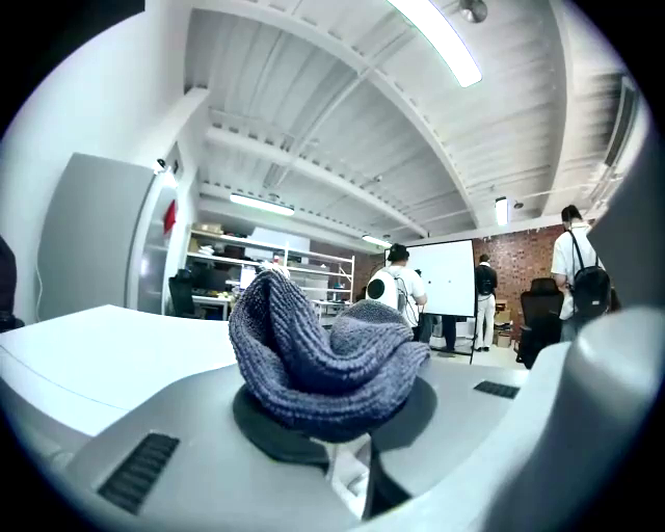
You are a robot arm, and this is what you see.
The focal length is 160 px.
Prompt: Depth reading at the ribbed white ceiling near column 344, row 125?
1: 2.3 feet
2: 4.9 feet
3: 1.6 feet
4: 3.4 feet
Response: 2

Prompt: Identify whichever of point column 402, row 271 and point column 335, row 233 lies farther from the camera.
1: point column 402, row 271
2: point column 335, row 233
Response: 2

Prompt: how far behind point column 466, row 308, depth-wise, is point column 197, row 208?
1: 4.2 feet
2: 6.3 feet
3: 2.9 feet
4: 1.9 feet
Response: 1

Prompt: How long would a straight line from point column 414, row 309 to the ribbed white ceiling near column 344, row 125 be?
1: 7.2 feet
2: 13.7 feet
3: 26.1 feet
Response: 1

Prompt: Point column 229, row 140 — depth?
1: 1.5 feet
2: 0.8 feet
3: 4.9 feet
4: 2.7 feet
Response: 3

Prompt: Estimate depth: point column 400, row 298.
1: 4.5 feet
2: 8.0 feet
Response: 1

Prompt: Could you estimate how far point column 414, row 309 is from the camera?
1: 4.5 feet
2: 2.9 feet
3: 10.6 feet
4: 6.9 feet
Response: 1

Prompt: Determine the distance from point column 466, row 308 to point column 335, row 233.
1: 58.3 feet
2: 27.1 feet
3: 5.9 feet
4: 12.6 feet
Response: 4

